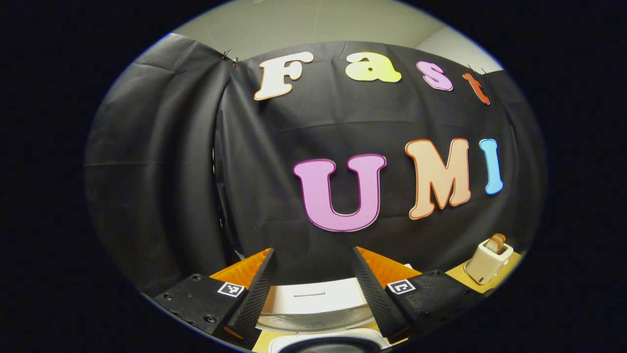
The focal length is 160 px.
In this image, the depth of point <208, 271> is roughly 14.1 inches.
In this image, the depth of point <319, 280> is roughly 19.2 inches.
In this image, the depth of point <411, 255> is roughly 17.3 inches.
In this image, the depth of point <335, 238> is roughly 19.0 inches.
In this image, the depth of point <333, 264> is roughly 19.0 inches.
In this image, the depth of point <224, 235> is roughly 18.4 inches.
